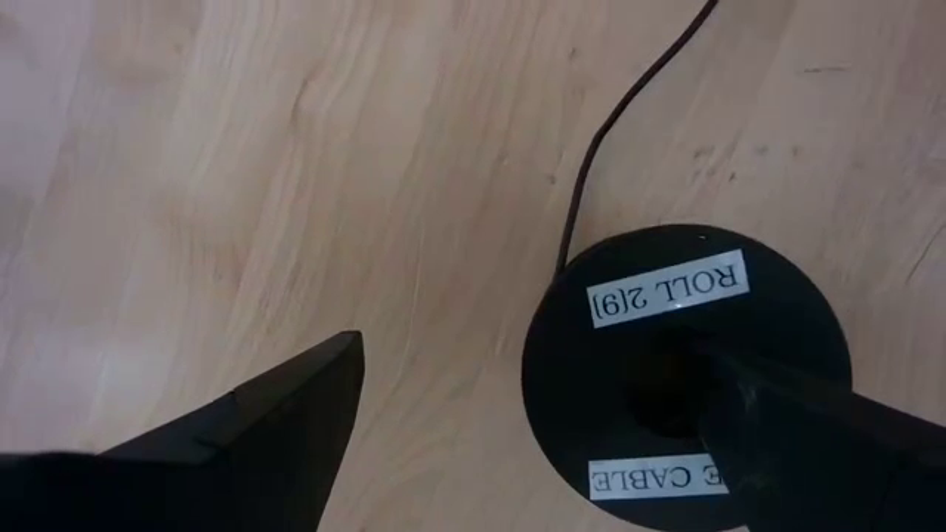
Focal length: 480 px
Operator: Gripper needs to face the flat round black puck seen at (x=688, y=376). What's the shift across and up/down (m)? Answer in JSON. Count right and down as positive.
Robot: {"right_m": 0.035, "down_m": 0.001}
